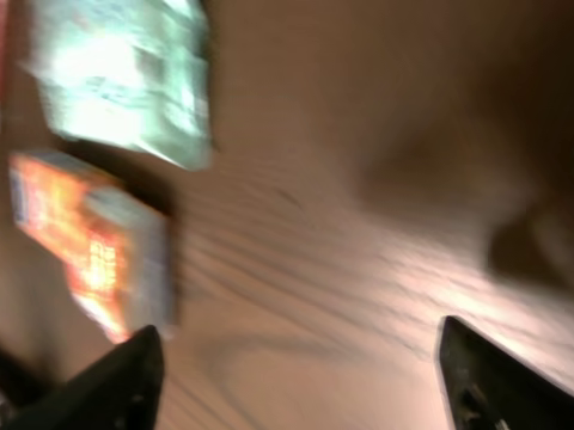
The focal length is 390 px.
farther object (point 346,173 | point 84,45) ... point 84,45
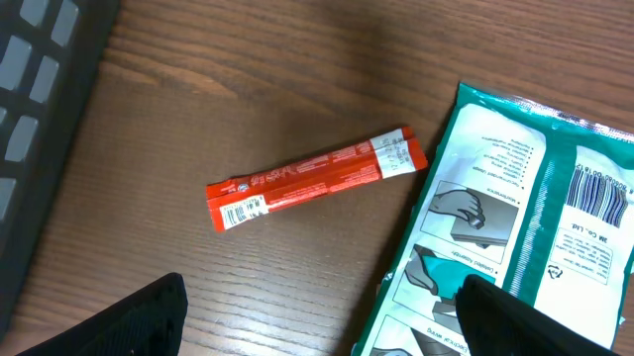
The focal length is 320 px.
farther object (point 359,41 | point 524,261) ... point 359,41
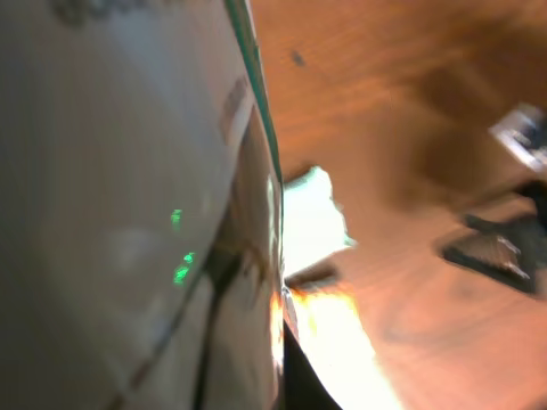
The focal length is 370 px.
farther object (point 375,265 | point 495,237) ... point 375,265
